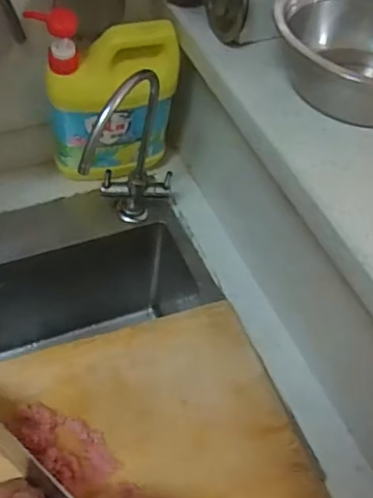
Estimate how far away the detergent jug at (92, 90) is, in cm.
60.2
